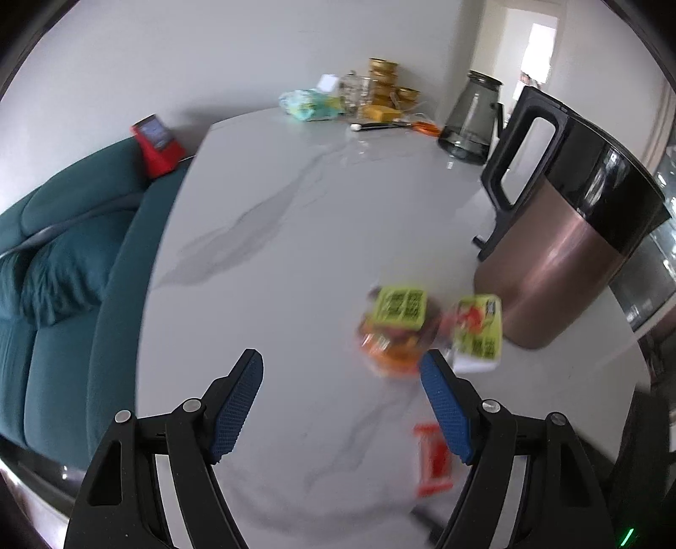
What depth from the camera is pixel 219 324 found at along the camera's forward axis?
0.727ft

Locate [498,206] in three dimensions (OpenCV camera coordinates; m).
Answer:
(0.176, -0.086, 0.237)

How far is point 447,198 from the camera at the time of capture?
1.319 ft

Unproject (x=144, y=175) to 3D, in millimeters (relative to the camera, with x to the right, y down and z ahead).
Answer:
(-583, -327, 562)

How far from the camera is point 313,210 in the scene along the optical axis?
33.6 cm

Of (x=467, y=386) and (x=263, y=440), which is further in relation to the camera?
(x=263, y=440)

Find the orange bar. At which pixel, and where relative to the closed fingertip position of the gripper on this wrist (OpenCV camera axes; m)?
[433, 460], offset (0.072, 0.098, 0.022)

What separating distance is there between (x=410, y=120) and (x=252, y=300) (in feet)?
2.431

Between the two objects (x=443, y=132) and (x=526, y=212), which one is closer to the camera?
(x=526, y=212)

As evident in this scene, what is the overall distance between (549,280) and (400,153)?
435 millimetres

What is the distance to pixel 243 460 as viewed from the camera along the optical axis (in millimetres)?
153

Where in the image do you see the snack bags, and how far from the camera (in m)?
(402, 325), 0.174 m

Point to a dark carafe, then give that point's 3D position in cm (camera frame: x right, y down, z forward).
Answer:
(469,118), at (31.1, -39.5, 46.5)

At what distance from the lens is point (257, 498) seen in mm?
136

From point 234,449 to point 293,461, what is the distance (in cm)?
4.6

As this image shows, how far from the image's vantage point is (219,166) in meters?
0.406

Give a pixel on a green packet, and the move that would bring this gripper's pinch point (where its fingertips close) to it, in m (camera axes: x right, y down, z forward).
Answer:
(311,104), offset (-0.070, -0.493, 0.407)

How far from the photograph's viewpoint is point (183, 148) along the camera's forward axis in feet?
2.427

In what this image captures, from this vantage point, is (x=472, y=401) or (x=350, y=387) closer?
(x=472, y=401)

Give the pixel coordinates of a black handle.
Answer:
(551, 105)

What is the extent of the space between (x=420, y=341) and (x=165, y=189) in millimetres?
714

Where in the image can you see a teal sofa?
(64, 270)

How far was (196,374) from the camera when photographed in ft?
0.622
